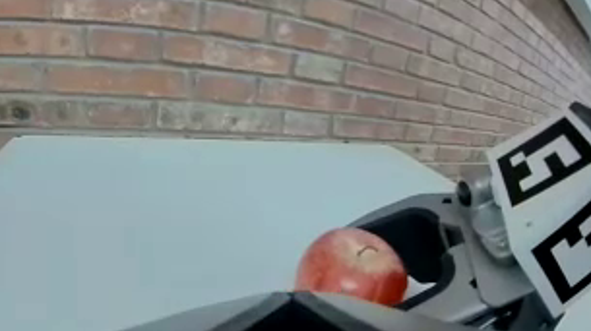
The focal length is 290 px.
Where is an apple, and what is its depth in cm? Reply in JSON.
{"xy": [349, 266], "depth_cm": 17.4}
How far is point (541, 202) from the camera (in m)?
0.116
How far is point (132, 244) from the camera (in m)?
0.257
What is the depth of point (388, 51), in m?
0.635
